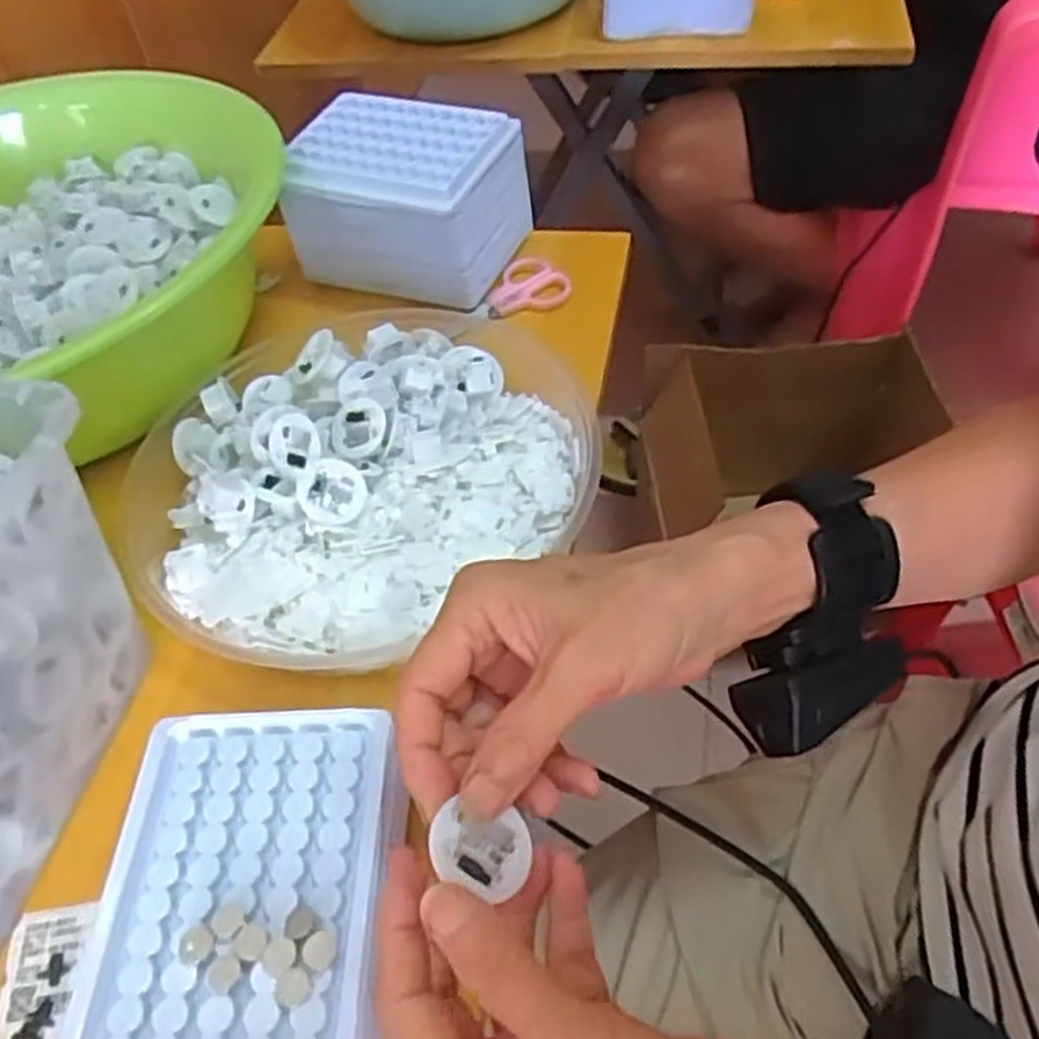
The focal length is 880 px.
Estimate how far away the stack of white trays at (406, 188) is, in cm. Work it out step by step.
Edge pixels: (280, 201), (531, 201)
Actual size ≈ 16.0 cm
Size in pixels = 531 − 280 = 251 px
Distance from the camera = focal length × actual size ÷ size in pixels = 880 × 16.0 ÷ 251 = 56.1 cm
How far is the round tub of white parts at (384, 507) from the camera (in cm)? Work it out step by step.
Edge pixels: (125, 489), (596, 489)
Actual size ≈ 24.3 cm
Size in pixels = 596 − 125 = 471 px
Distance from the camera = focal length × actual size ÷ size in pixels = 880 × 24.3 ÷ 471 = 45.4 cm
